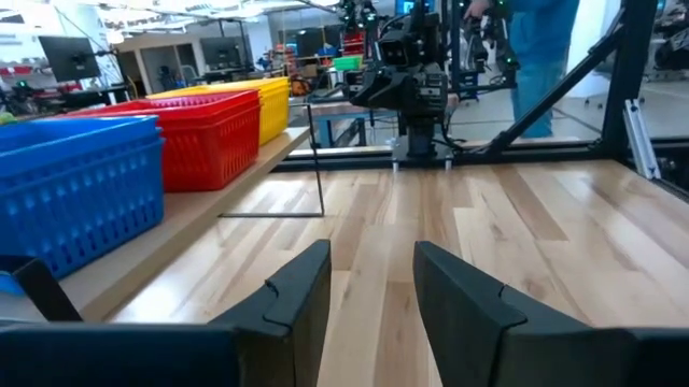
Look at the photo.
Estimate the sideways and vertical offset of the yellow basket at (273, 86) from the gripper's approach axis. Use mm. Left by 104 mm, up by 36 mm.
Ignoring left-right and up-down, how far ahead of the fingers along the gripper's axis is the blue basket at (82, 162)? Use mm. 82 mm.
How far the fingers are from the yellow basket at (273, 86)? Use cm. 37.8 cm.
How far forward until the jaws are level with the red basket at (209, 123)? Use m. 0.176 m.
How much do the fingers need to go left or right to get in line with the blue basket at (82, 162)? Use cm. Left by 15.1 cm.
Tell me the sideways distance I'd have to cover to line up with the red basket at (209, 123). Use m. Left by 0.118 m.
